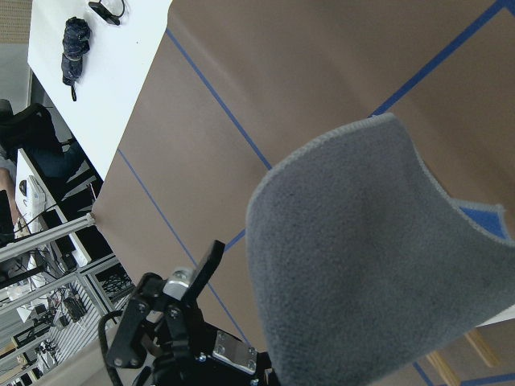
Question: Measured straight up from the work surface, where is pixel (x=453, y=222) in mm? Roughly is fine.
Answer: 240 millimetres

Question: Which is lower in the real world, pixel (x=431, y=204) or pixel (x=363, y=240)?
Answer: pixel (x=431, y=204)

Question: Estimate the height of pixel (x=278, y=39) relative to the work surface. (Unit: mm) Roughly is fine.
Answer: 0 millimetres

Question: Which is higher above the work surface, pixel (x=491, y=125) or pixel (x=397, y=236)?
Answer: pixel (x=397, y=236)

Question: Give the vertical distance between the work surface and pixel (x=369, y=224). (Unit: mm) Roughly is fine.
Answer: 288 millimetres

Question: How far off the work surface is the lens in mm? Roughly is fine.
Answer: 490 millimetres

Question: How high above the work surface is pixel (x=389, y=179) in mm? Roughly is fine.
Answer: 255 millimetres

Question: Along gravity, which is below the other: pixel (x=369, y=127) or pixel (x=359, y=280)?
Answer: pixel (x=369, y=127)

